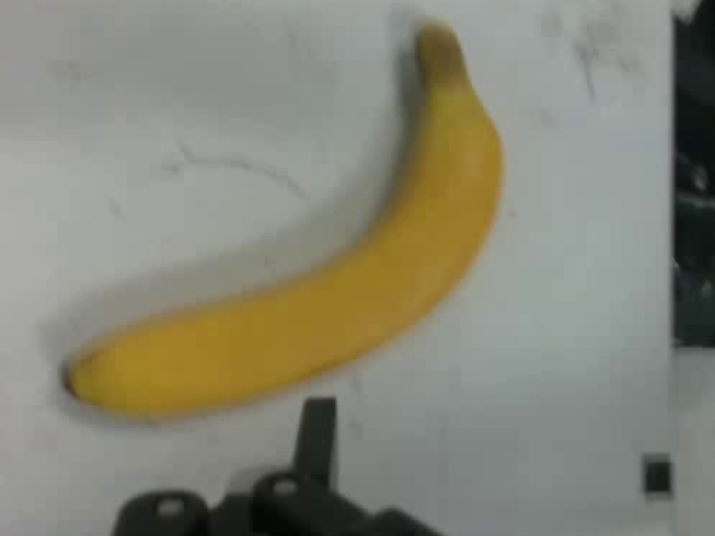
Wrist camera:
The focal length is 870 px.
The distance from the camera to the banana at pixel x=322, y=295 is 332 millimeters.
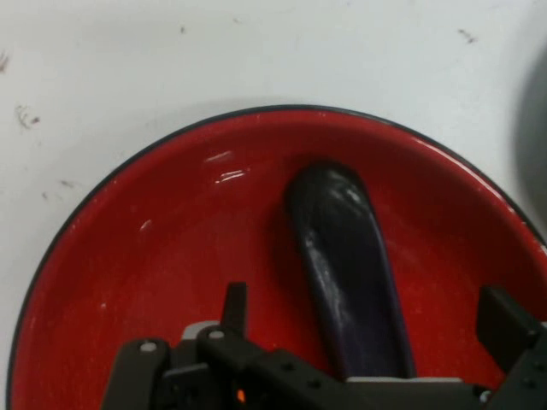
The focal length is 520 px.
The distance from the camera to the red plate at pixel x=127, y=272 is 254 millimeters.
